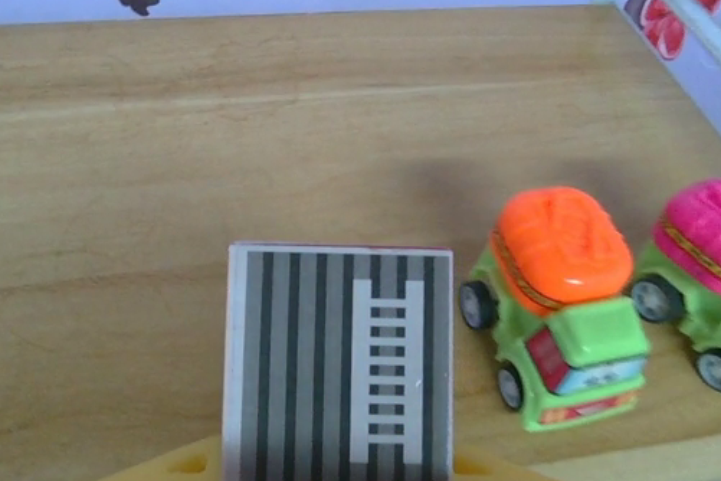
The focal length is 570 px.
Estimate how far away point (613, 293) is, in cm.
12.4
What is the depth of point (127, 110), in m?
0.193
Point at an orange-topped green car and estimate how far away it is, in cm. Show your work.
Pixel: (547, 280)
Edges: (528, 190), (574, 425)
Apparent span = √((574 − 528)² + (425 − 190)²) = 239 px
Real span ≈ 5.5 cm
Distance = focal length × real span ÷ apparent span = 570 × 5.5 ÷ 239 = 13.1 cm
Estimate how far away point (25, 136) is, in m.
0.183
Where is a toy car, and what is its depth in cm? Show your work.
Pixel: (711, 264)
Edges: (706, 180), (706, 383)
Apparent span = 383 − 180 = 203 px
Real span ≈ 5.2 cm
Distance = focal length × real span ÷ apparent span = 570 × 5.2 ÷ 203 = 14.6 cm
